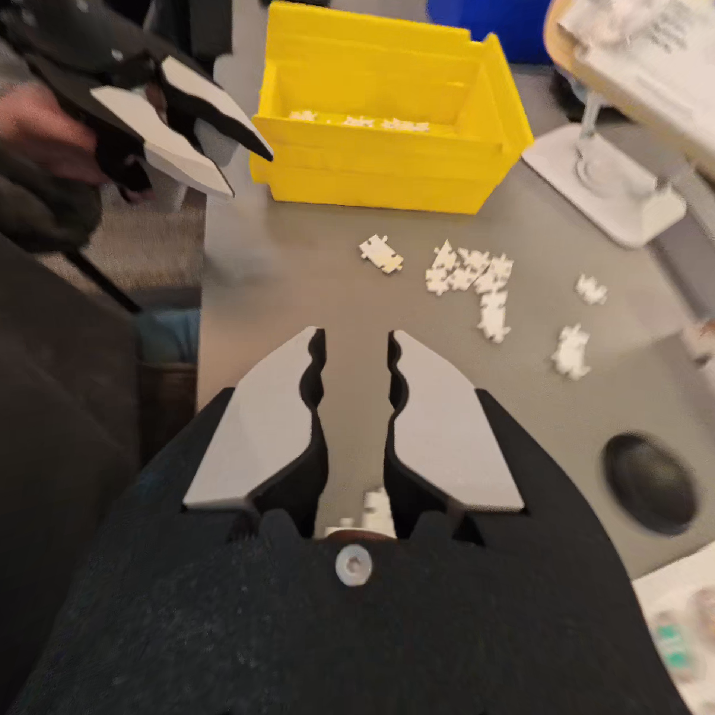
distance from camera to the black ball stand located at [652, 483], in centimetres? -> 27.2 centimetres
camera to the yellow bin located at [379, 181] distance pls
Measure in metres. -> 0.347 metres
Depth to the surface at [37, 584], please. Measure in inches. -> 7.0 inches
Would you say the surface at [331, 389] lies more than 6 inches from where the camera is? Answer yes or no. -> yes
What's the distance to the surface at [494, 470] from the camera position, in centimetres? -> 6.9 centimetres
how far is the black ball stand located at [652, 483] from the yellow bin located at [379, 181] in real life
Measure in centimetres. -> 40.6 centimetres
